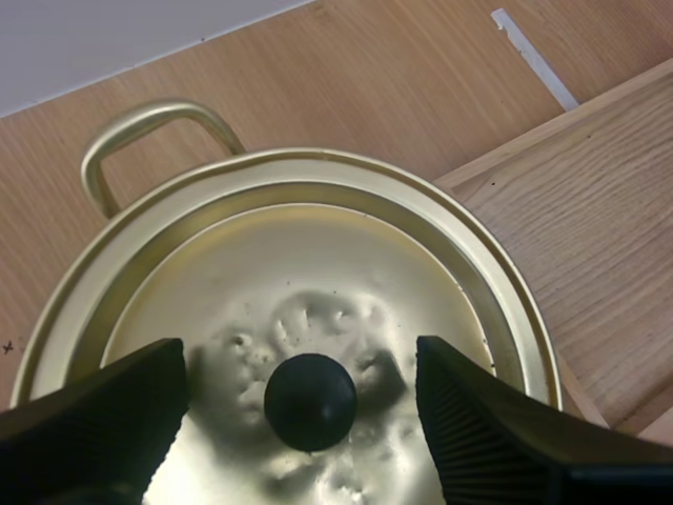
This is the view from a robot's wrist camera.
Give me the width of the lid knob, please. Reply in plain English.
Answer:
Approximately 25 mm.
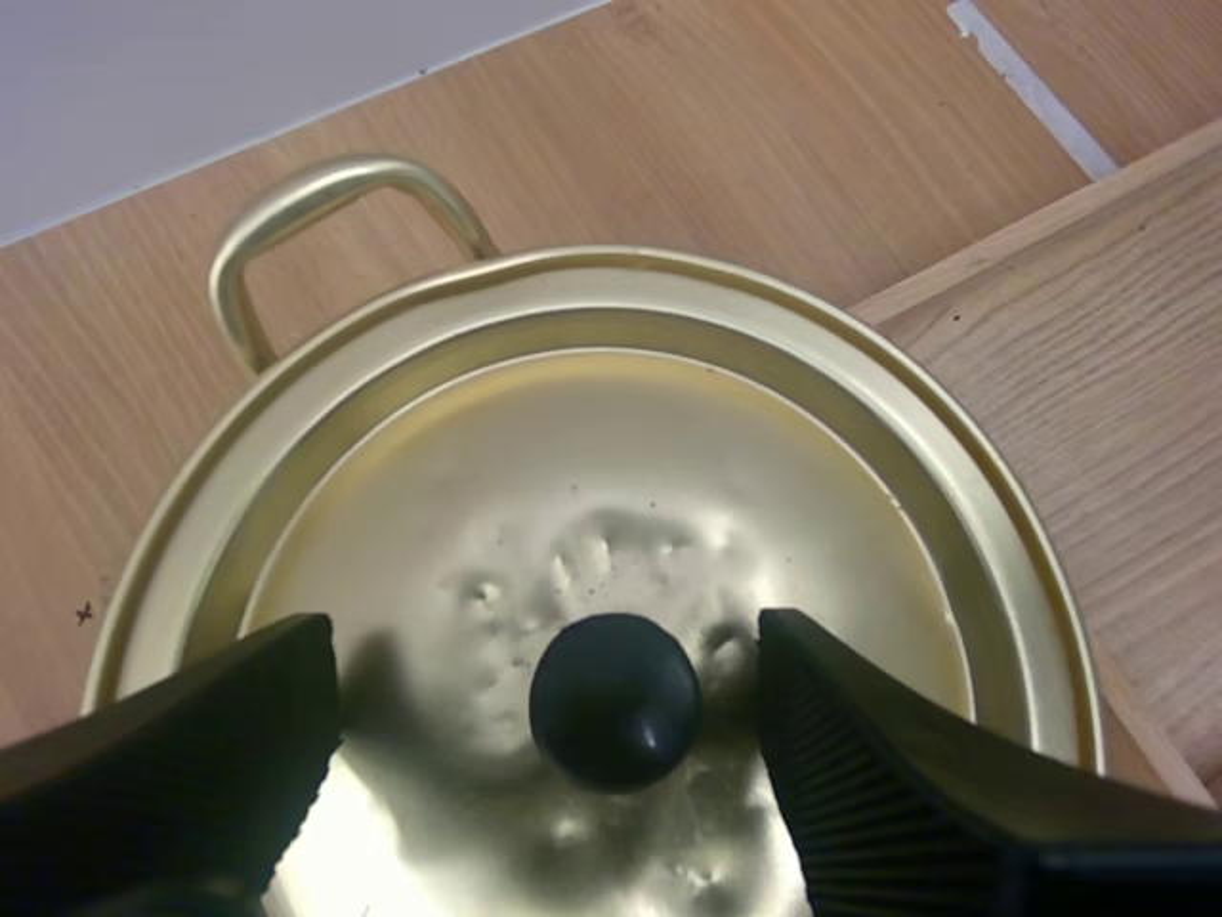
Give me the width of the black knob, please. Reply in plain English.
Answer:
Approximately 24 mm.
